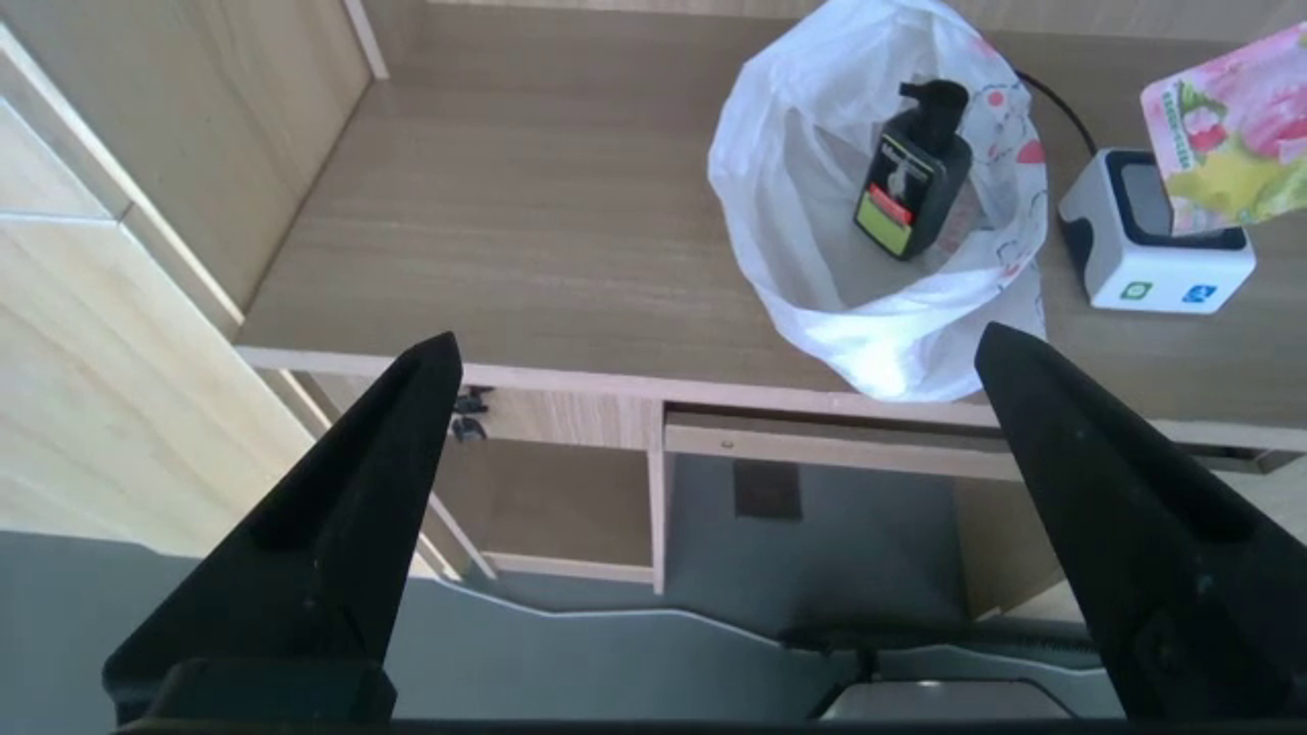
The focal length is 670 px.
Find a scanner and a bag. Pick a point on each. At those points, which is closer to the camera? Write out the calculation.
Scanner: pixel (1144, 258), depth ~ 44.9 cm
Bag: pixel (897, 335), depth ~ 39.3 cm
Depths: 39.3 < 44.9
Closer: bag
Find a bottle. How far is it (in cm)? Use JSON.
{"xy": [913, 174], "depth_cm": 45.2}
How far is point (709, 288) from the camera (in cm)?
49.1
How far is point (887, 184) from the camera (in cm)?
47.5
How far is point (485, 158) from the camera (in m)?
0.57
